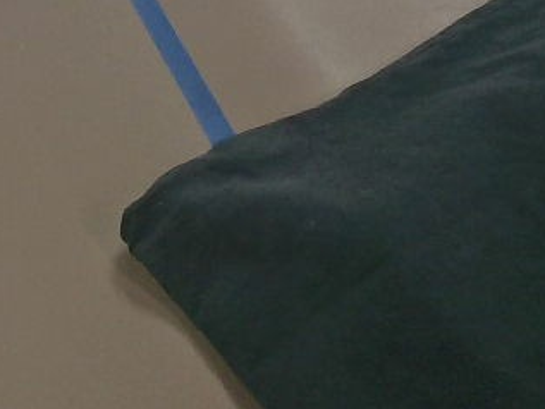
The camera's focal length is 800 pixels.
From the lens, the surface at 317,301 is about 0.247 meters away.
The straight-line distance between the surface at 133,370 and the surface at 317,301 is 0.064 meters.
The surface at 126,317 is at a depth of 0.268 meters.
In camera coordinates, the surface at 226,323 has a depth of 0.251 meters.
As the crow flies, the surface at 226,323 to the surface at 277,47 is 0.126 meters.
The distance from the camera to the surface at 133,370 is 0.259 meters.
